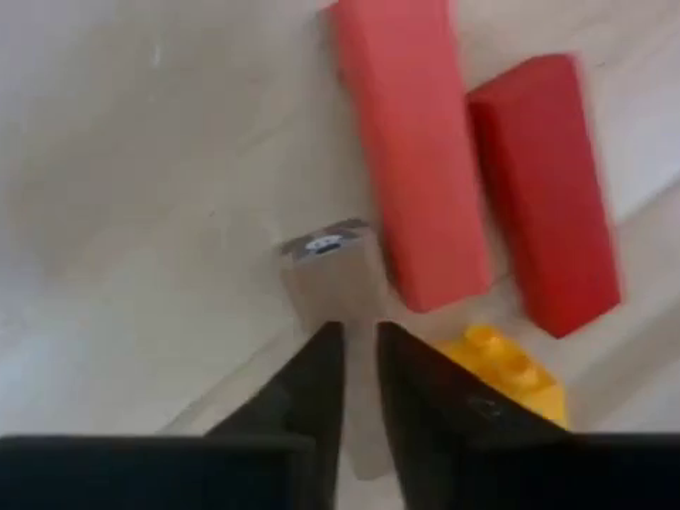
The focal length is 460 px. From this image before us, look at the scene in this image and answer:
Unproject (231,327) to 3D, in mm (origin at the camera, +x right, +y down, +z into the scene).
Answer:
(-29, 19, 121)

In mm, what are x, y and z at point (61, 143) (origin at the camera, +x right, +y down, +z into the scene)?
(-59, -24, 94)

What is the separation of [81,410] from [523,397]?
0.11 metres

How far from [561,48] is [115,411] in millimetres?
151

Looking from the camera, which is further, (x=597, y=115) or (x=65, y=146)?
(x=597, y=115)

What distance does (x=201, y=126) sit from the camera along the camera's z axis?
10.1 cm

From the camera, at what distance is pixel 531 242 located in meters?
0.12

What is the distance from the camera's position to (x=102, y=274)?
4.18 inches

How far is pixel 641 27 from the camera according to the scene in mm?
124

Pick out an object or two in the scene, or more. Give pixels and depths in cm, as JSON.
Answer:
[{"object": "pink bar", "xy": [408, 156], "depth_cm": 10.1}, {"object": "tan block", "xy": [327, 269], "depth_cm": 10.9}, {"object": "yellow cube", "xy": [502, 376], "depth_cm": 12.0}, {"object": "red bar", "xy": [543, 191], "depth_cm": 11.9}]

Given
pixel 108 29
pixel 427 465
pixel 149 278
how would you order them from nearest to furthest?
pixel 427 465
pixel 108 29
pixel 149 278

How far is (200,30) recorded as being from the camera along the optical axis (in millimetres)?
94

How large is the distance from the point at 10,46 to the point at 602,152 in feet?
0.49

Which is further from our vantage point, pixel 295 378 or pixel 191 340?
pixel 191 340

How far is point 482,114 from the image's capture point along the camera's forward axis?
0.361ft

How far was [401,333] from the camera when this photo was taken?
0.10 meters

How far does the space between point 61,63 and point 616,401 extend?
20.8cm

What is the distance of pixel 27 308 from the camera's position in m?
0.10
